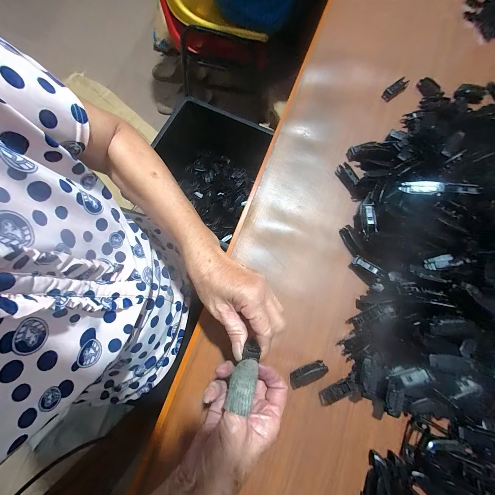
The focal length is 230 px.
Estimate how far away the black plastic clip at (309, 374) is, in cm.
30.5
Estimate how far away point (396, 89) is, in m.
0.402
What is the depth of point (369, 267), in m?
0.326
